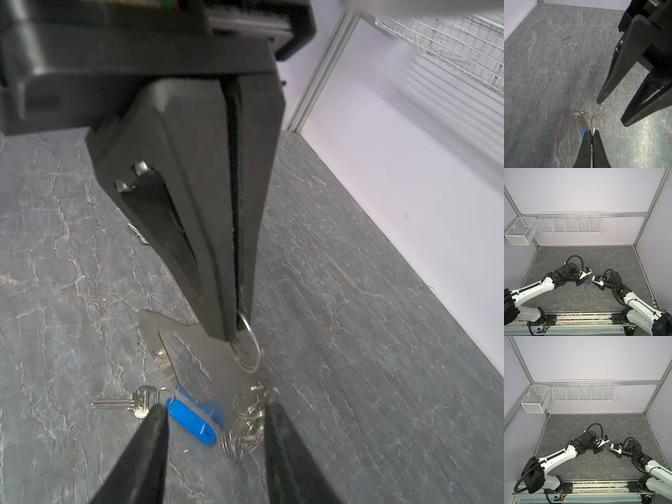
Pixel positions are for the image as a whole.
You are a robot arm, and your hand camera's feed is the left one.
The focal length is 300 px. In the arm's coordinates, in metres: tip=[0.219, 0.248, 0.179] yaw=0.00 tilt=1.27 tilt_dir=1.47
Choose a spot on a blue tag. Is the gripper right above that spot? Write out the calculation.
Blue tag: pixel (190, 420)
Where the gripper would land: (136, 501)
Gap right in the image ≈ 0.036 m
Gap up in the image ≈ 0.051 m
Image right, in the arm's axes = (cos(yaw), sin(yaw)) = (cos(0.00), sin(0.00)) = (1.000, 0.000)
Image up, in the arm's axes = (-sin(yaw), cos(yaw)) = (0.000, 1.000)
Move = gap right × image right + gap up × image up = 0.036 × (1.000, 0.000) + 0.051 × (0.000, 1.000) = (0.036, 0.051) m
New position = tip + move = (0.219, 0.248) + (0.036, 0.051) = (0.255, 0.299) m
Length of the move = √(0.036² + 0.051²) = 0.062 m
Lined up (within 0.02 m)? 0.062 ≥ 0.02, so no
